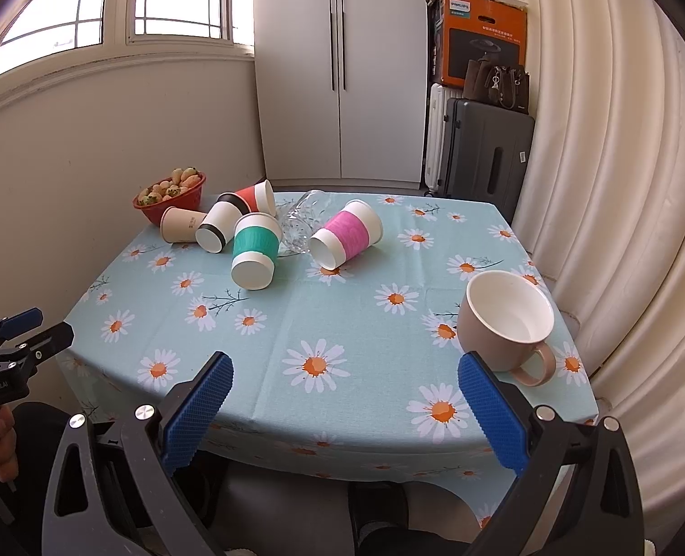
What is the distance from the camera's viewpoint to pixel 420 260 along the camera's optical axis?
1.340 ft

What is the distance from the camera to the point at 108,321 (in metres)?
0.314

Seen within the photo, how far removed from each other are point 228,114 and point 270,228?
1.254 metres

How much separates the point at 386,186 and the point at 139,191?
140.3cm

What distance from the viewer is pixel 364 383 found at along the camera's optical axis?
0.848ft

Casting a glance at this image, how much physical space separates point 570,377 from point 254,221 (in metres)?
0.462

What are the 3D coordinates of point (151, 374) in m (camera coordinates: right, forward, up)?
(-0.223, 0.255, -0.113)

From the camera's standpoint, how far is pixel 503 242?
1.463 feet

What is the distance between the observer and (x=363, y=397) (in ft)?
0.809

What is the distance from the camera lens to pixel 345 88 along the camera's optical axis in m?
1.332

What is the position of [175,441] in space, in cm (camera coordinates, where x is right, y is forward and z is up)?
(-4.9, 6.1, -4.8)

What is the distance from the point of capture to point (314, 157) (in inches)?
64.55

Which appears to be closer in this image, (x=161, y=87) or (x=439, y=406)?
(x=439, y=406)

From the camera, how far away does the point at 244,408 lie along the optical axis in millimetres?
235

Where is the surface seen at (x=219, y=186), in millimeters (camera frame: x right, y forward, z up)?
(-632, 1279, 469)

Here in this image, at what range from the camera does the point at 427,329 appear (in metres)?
0.307

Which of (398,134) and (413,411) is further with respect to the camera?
(398,134)

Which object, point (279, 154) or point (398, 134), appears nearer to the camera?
point (398, 134)

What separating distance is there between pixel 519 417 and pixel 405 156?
1.723m

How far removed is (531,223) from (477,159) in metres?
0.386

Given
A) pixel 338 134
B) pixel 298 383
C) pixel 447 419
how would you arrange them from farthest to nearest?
pixel 338 134, pixel 298 383, pixel 447 419

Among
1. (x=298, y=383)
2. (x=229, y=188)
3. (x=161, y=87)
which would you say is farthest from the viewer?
(x=229, y=188)

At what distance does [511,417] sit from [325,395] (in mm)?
209
